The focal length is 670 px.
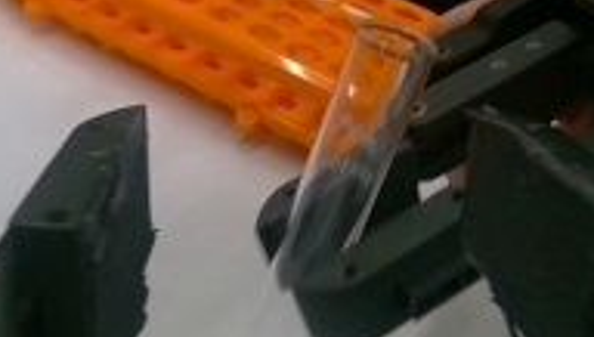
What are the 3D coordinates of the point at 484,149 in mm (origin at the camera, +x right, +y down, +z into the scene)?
(26, -3, 95)

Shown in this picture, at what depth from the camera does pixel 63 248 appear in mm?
73

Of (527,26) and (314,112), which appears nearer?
(527,26)

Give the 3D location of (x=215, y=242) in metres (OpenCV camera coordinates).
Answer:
(-0.034, 0.030, 0.276)

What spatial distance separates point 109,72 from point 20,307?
0.288 meters

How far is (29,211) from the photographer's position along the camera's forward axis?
76 mm

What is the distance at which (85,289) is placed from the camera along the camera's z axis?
74 mm

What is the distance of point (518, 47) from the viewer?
0.172 meters

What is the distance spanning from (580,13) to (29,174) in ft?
0.701

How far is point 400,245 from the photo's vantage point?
0.133 m

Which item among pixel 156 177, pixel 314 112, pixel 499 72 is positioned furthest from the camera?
pixel 314 112

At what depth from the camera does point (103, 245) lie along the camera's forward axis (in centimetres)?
7.7

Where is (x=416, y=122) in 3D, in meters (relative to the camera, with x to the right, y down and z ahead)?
(0.029, -0.012, 0.169)

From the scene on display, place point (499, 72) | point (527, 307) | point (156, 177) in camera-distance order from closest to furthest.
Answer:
point (527, 307), point (499, 72), point (156, 177)

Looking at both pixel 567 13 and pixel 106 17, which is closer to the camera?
pixel 567 13

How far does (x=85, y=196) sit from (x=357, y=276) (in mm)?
66

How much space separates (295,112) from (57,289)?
25.5 centimetres

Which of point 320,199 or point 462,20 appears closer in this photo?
point 320,199

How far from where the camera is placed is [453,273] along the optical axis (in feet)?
0.461

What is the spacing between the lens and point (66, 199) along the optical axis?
0.254 ft

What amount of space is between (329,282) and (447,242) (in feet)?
0.080

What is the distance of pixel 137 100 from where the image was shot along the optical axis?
0.334 meters

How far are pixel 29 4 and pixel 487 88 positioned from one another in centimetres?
26.8
